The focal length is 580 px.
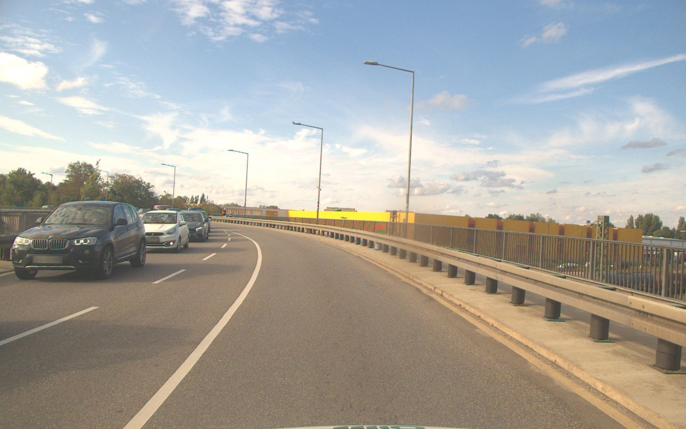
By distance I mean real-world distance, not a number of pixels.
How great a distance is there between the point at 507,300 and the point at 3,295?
8.80 m

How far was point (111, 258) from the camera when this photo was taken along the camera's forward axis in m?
13.0

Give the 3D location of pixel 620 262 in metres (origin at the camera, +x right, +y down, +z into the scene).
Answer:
(5.51, 0.91, 11.45)

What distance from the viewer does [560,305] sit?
8.13m

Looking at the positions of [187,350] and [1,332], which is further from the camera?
[1,332]

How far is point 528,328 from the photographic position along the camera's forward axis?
746 centimetres

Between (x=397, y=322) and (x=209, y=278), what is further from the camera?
(x=209, y=278)

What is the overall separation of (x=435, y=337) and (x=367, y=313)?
1.80m

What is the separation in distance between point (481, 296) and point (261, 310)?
392 centimetres

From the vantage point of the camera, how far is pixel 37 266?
12.0 metres

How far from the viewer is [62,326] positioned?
24.9ft

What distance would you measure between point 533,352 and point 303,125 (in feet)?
146

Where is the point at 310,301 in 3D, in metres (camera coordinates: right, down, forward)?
(-0.56, 1.43, 9.95)

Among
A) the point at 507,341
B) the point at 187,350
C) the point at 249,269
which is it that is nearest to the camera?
the point at 187,350

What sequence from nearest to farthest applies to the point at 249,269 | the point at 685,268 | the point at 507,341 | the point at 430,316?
1. the point at 507,341
2. the point at 430,316
3. the point at 685,268
4. the point at 249,269

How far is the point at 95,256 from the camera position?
1228 cm

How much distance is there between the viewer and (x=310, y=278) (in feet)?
43.9

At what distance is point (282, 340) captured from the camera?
6931 millimetres

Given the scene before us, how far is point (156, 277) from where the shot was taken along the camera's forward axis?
43.5 feet

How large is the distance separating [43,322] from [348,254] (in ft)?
46.8

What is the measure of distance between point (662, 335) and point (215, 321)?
5.53 metres

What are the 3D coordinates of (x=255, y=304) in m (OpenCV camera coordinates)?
(-1.46, 1.42, 9.65)

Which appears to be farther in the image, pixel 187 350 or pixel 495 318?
pixel 495 318
